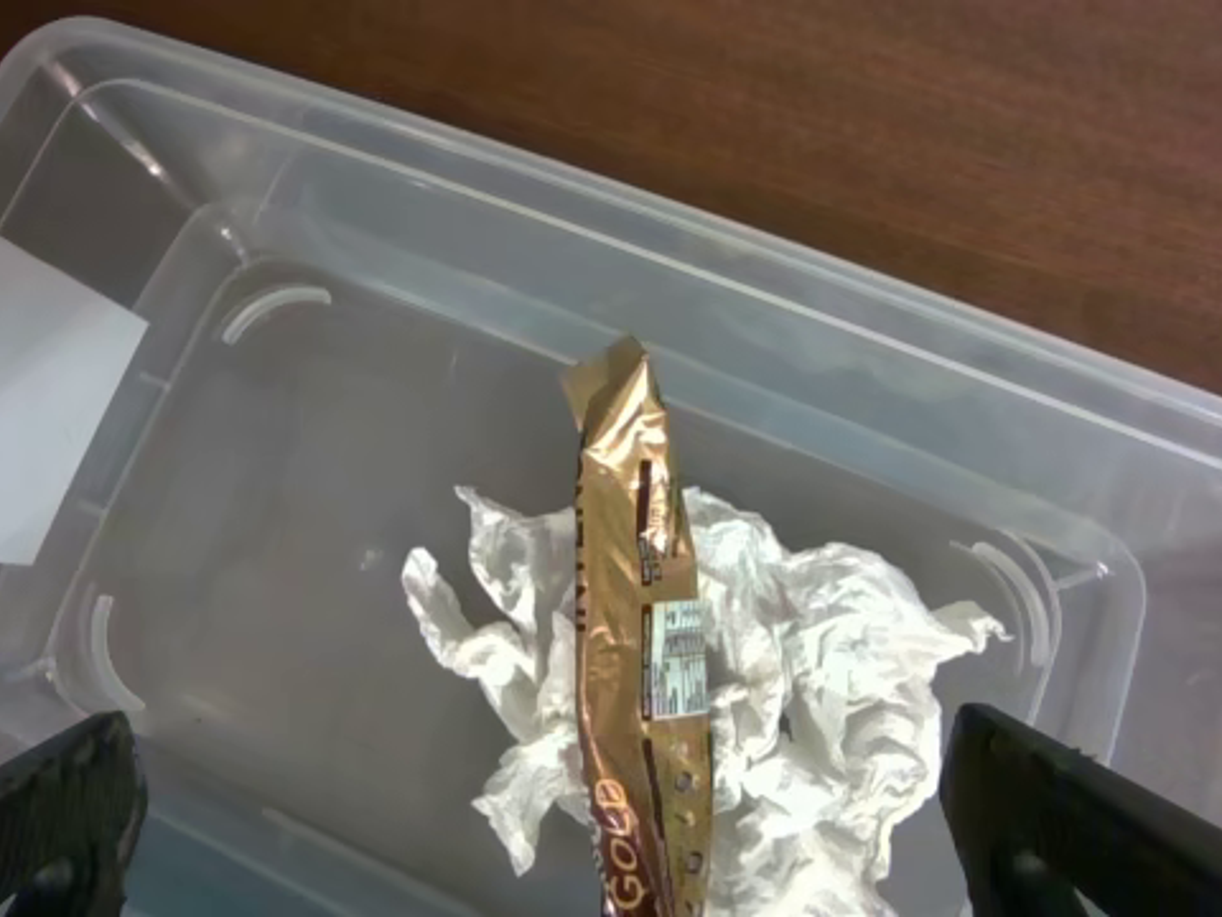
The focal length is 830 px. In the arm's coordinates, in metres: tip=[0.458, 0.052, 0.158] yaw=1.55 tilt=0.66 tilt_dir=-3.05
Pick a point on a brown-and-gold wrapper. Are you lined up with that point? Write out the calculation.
Brown-and-gold wrapper: pixel (640, 640)
Where the gripper would land if it went straight down: (584, 687)
Gap right in the picture: about 0.014 m
Gap up in the picture: about 0.011 m
Picture right, in the arm's axes = (cos(yaw), sin(yaw)) = (cos(1.55), sin(1.55)) = (0.021, 1.000)
Picture up, in the arm's axes = (-sin(yaw), cos(yaw)) = (-1.000, 0.021)
Move = gap right * picture right + gap up * picture up = 0.014 * (0.021, 1.000) + 0.011 * (-1.000, 0.021) = (-0.011, 0.014) m
Target = tip + move = (0.458, 0.052) + (-0.011, 0.014) = (0.447, 0.066) m
Distance to move = sqrt((-0.011)^2 + 0.014^2) = 0.018 m
Lined up (within 0.02 m)? 0.018 < 0.02, so yes
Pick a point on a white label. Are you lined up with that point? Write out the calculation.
White label: pixel (681, 699)
Where the gripper would land if it went straight down: (584, 687)
Gap right in the picture: about 0.024 m
Gap up in the picture: about -0.004 m
Picture right, in the arm's axes = (cos(yaw), sin(yaw)) = (cos(1.55), sin(1.55)) = (0.021, 1.000)
Picture up, in the arm's axes = (-sin(yaw), cos(yaw)) = (-1.000, 0.021)
Move = gap right * picture right + gap up * picture up = 0.024 * (0.021, 1.000) + (-0.004) * (-1.000, 0.021) = (0.005, 0.024) m
Target = tip + move = (0.458, 0.052) + (0.005, 0.024) = (0.463, 0.076) m
Distance to move = sqrt(0.005^2 + 0.024^2) = 0.025 m
Lined up (within 0.02 m)? 0.025 >= 0.02, so no
